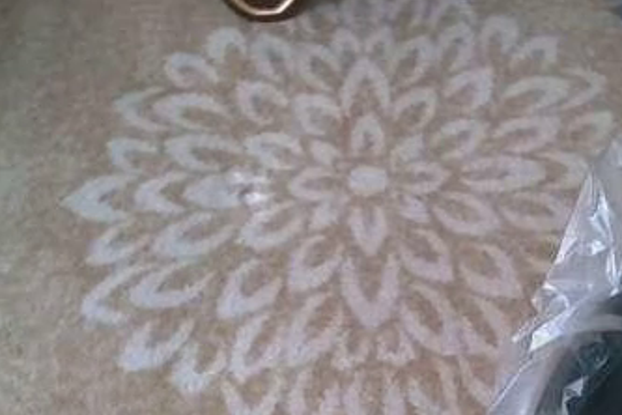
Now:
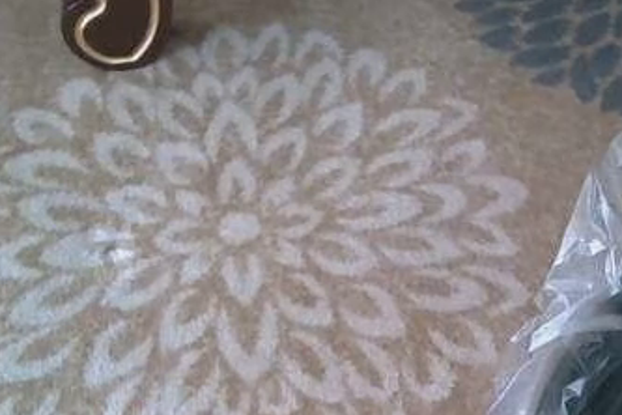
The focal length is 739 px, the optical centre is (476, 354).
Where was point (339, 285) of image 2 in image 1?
[460, 243]
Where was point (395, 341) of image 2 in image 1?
[511, 301]
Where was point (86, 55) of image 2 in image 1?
[235, 5]
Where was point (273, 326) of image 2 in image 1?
[395, 277]
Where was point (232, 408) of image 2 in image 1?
[352, 352]
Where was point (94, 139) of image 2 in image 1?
[237, 86]
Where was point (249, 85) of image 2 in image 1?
[384, 43]
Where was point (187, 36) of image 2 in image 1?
out of view
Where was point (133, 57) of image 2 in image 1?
[277, 9]
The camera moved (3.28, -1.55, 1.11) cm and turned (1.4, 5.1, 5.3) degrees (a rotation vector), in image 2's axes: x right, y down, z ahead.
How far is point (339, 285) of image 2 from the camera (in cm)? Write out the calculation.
In image 1: (460, 243)
Lens distortion: small
With the camera's turn undone = (460, 243) rotated by (-1.4, -5.1, -5.3) degrees = (385, 266)
Disparity in x = 385 − 339 = 46 px
Pixels from centre = 385 − 476 = -91 px
Depth = (focal length × move right − pixels from centre × move ahead) / disparity = (739 × 3.28 − (-91) × 1.11) / 46 = (2423.92 − (-101.01)) / 46 = 2524.93 / 46 = 54.9 cm
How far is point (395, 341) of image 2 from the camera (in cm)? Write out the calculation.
In image 1: (511, 301)
Lens distortion: small
With the camera's turn undone = (511, 301) rotated by (-1.4, -5.1, -5.3) degrees = (441, 319)
Disparity in x = 441 − 395 = 46 px
Pixels from centre = 441 − 476 = -35 px
Depth = (focal length × move right − pixels from centre × move ahead) / disparity = (739 × 3.28 − (-35) × 1.11) / 46 = (2423.92 − (-38.85)) / 46 = 2462.77 / 46 = 53.5 cm
